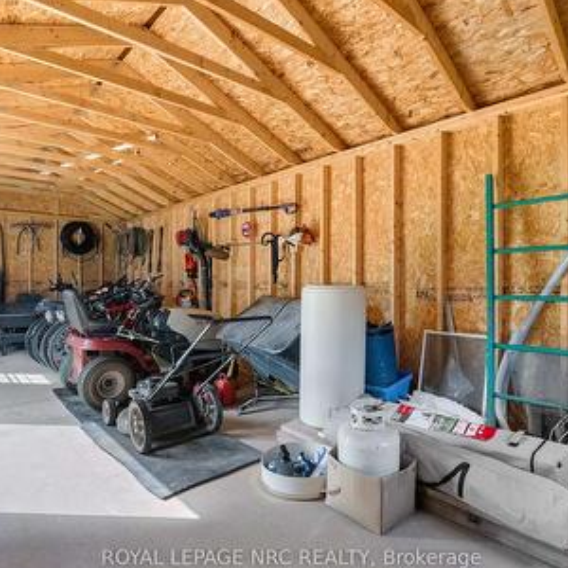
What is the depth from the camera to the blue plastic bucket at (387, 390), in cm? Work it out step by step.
Edges: (366, 393), (412, 376)
True size across the view ≈ 38.3 cm
Apparent size = sqrt((412 - 366)^2 + (393 - 376)^2) = 49 px
Focal length ≈ 450 px
Distance from the camera = focal length * true size / apparent size = 450 * 38.3 / 49 = 351.7 cm
